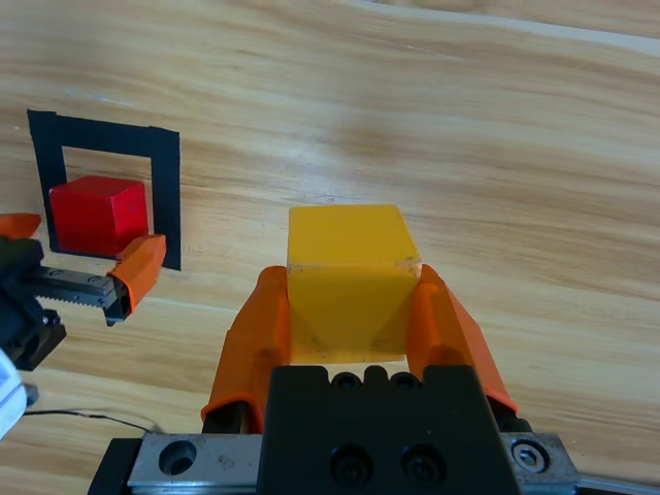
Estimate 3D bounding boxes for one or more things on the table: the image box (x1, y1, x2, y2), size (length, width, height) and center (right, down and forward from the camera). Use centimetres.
red block: [50, 176, 148, 257], [4.2, 4.2, 4.1], [-14.8, -2.4, 26.7] cm

